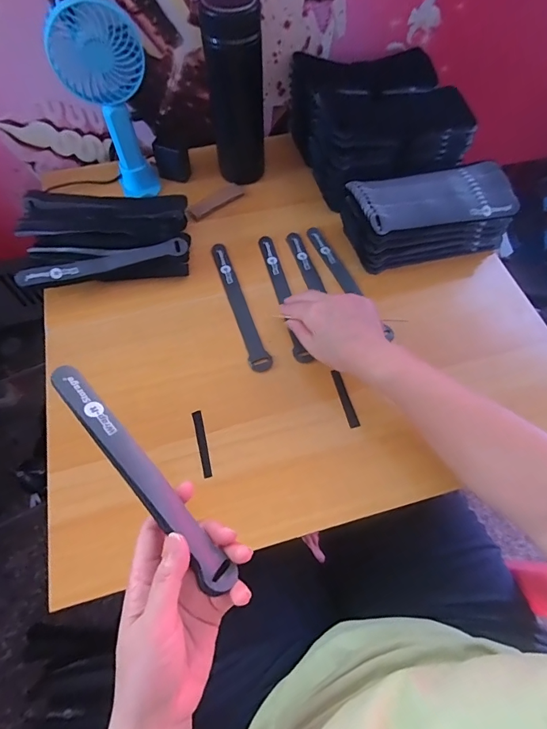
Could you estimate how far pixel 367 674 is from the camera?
329 mm

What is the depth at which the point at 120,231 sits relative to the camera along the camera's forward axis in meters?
0.529

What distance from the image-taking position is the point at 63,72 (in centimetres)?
48.9

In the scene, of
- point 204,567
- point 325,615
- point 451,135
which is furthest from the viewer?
point 451,135

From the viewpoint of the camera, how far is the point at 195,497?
0.388 metres

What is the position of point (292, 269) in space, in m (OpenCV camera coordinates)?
(0.026, -0.127, 0.533)

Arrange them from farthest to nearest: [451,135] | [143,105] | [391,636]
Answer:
[143,105] > [451,135] > [391,636]

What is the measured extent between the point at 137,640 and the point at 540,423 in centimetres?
50.2

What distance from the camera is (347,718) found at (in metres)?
0.240

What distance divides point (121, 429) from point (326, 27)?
686 millimetres

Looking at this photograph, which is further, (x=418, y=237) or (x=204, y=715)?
(x=418, y=237)

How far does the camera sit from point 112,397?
0.425 metres

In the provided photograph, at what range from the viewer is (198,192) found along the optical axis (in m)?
0.610

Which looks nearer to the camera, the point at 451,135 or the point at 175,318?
the point at 175,318

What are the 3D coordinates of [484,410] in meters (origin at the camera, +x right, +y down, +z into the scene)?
(0.186, 0.041, 0.350)

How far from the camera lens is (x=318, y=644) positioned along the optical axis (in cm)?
37.2

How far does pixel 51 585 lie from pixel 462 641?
0.371 m

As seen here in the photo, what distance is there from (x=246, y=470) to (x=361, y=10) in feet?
2.349

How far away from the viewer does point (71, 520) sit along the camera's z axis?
38.9 centimetres

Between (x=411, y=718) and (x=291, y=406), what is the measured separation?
27.5 centimetres

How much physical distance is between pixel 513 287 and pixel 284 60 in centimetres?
49.6

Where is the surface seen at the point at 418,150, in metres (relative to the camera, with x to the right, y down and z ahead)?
(0.204, -0.300, 0.557)

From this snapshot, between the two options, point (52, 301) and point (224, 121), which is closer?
point (52, 301)
